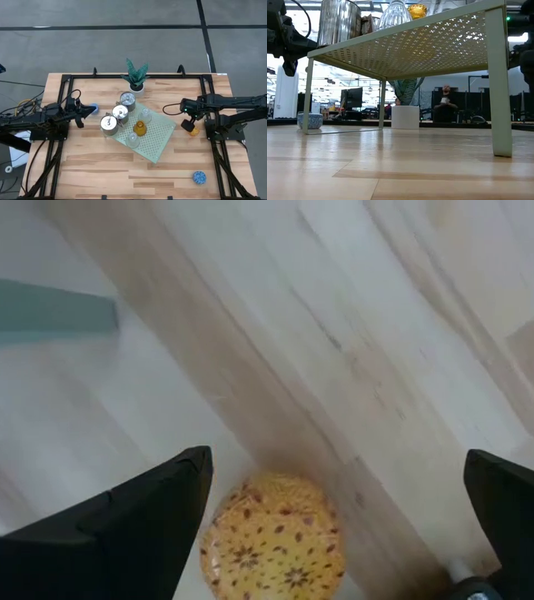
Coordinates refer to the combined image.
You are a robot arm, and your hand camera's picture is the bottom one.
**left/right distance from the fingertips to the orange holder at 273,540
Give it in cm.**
2.4 centimeters to the left

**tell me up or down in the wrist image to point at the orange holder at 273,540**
down

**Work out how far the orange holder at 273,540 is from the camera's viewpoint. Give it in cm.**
15.0 centimeters

